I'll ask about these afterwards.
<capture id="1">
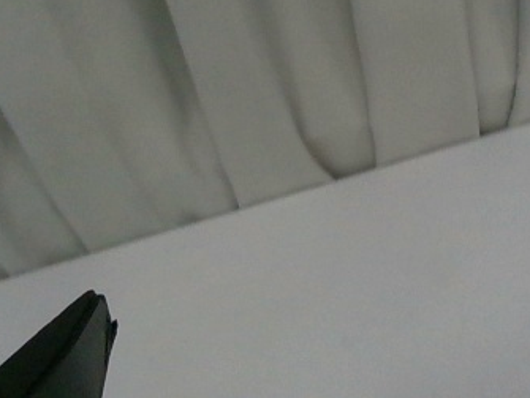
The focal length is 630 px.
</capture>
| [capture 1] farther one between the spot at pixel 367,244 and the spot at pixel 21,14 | the spot at pixel 367,244 |
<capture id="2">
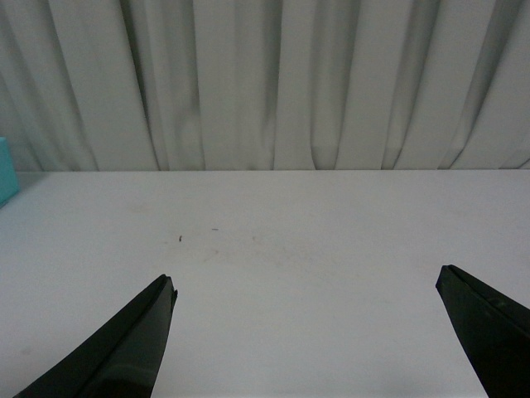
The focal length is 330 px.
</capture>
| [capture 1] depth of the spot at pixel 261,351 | 17 inches |
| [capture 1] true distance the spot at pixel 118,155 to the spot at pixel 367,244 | 8 inches |
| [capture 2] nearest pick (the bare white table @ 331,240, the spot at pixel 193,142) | the bare white table @ 331,240 |
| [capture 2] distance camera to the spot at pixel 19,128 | 25 inches |
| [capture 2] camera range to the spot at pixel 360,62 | 22 inches |
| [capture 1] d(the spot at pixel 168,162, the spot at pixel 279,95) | 4 inches |
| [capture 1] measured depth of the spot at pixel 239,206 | 22 inches |
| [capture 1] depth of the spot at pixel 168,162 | 20 inches |
